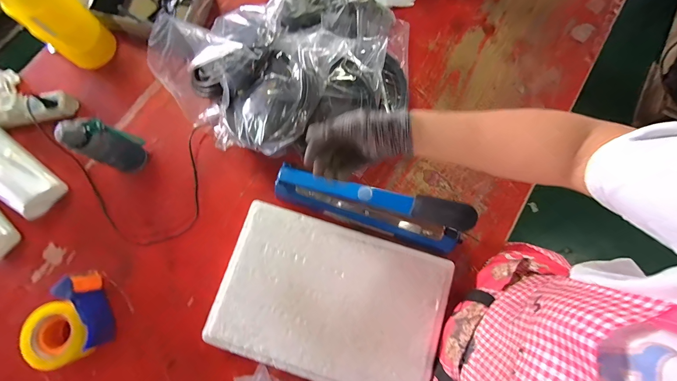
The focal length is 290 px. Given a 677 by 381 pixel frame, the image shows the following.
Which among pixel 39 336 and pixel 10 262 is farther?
pixel 10 262

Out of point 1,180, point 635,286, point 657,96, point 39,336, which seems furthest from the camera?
point 657,96

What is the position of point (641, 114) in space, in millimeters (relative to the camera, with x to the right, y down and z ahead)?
(1384, -349, 1333)

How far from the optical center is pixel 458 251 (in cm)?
62.7

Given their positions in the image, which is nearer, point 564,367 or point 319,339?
point 564,367

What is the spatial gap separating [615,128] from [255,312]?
58.5cm

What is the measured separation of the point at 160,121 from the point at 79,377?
0.551 metres

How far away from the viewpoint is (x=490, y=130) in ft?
1.106

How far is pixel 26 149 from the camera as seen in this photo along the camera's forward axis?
64.7 cm

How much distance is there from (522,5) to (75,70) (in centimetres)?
112.9

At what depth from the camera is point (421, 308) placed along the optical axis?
0.546 metres

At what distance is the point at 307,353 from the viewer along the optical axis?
53.6 cm

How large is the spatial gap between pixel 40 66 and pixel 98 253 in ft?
1.620

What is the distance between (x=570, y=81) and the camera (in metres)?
0.693

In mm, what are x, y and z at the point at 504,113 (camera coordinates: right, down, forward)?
(191, -88, 336)

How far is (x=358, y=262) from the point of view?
56.9 cm

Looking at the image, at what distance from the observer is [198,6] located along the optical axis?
0.722 meters

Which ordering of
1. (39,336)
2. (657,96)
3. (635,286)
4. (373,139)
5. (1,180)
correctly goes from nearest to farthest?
(635,286) < (373,139) < (39,336) < (1,180) < (657,96)

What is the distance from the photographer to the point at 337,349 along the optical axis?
0.536 metres

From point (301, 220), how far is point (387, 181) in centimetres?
21.9

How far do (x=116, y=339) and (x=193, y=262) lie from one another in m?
0.194

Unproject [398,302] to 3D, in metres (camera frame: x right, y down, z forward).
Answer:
(0.113, 0.213, 0.553)

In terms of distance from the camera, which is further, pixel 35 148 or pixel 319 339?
pixel 35 148
